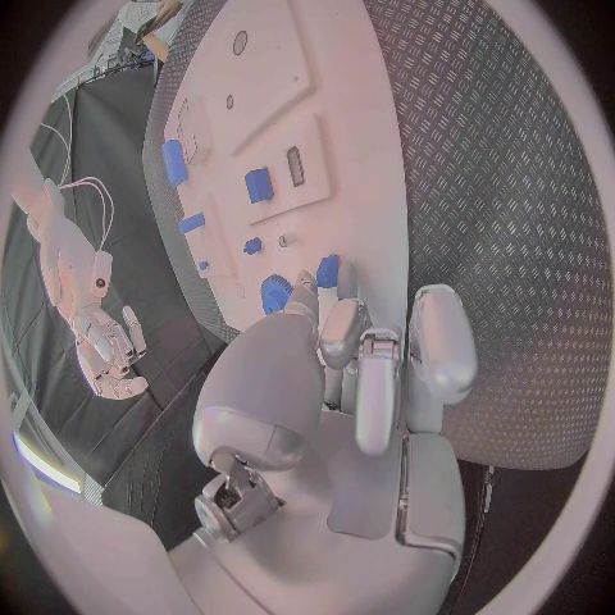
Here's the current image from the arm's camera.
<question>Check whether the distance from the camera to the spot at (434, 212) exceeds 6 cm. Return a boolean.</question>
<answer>True</answer>
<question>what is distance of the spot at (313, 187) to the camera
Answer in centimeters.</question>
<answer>11.8 cm</answer>
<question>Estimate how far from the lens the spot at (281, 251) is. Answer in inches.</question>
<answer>7.0 in</answer>
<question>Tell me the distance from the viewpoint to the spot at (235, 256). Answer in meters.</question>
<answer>0.232 m</answer>
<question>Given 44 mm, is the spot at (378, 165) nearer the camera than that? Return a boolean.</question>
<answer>False</answer>
